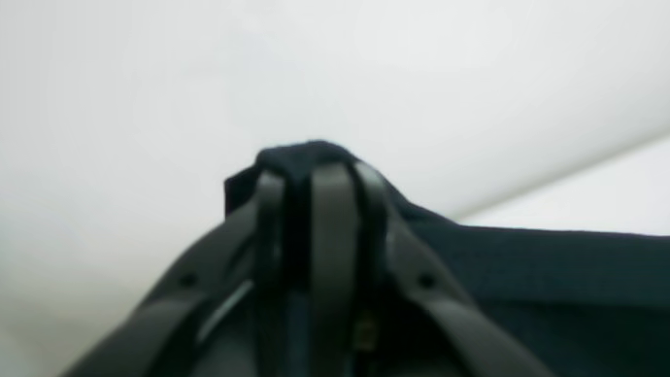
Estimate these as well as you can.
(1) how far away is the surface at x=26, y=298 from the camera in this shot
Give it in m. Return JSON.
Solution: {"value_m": 0.546}
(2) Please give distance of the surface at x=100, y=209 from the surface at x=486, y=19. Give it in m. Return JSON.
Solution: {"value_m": 0.423}
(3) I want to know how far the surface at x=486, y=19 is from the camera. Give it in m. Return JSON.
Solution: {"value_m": 0.534}
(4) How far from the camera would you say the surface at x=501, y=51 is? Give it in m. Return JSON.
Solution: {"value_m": 0.559}
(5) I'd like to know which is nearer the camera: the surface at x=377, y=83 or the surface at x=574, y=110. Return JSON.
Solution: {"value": "surface at x=377, y=83"}
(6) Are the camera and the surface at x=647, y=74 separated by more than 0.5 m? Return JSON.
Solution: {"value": true}
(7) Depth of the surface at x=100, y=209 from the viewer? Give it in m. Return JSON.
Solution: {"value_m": 0.515}
